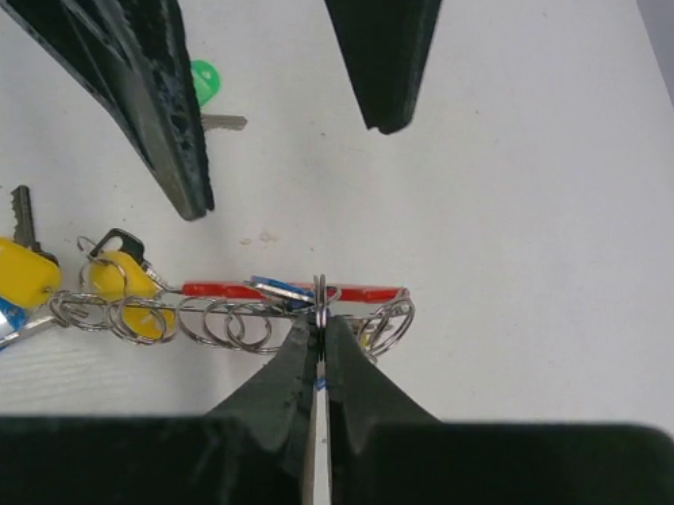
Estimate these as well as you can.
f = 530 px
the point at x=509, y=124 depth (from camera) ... 427 mm
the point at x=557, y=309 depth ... 394 mm
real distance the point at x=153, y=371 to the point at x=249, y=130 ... 147 mm
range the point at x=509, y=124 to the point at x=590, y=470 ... 430 mm
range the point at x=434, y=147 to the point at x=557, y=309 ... 152 mm
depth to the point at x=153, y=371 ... 246 mm
